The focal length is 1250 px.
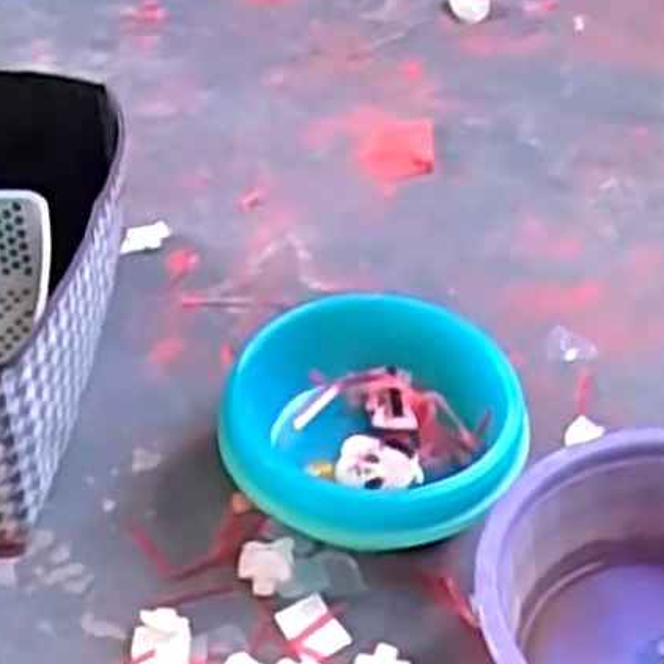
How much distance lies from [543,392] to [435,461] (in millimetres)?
151

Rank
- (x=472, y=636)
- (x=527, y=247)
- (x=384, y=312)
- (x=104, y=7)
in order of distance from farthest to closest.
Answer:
(x=104, y=7) → (x=527, y=247) → (x=384, y=312) → (x=472, y=636)

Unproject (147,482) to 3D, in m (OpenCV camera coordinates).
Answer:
(-0.155, 0.126, 1.042)

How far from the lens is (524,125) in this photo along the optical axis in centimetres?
142.1

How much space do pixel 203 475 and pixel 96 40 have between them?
816 millimetres

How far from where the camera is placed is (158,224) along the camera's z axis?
4.271 feet

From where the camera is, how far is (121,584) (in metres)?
0.96

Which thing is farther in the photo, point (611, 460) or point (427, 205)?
point (427, 205)

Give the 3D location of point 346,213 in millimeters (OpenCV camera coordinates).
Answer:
(16, -125, 1316)

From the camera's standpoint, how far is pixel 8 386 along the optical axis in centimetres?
89.0

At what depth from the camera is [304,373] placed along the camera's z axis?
1050 mm

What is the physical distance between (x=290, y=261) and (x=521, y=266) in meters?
0.24

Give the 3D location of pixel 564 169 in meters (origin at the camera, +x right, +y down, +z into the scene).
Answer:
(0.260, -0.183, 1.410)

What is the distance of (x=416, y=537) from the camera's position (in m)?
0.92

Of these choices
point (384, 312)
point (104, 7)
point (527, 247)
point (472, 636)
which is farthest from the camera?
point (104, 7)

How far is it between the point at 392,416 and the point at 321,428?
0.204 feet

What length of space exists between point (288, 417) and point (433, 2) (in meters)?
0.84

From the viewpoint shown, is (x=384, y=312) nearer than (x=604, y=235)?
Yes

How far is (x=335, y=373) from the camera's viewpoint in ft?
3.46

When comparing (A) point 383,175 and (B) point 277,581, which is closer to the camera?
(B) point 277,581

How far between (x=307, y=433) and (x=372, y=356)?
0.278 feet

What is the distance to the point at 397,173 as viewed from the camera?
1348 mm

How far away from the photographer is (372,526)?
929 millimetres
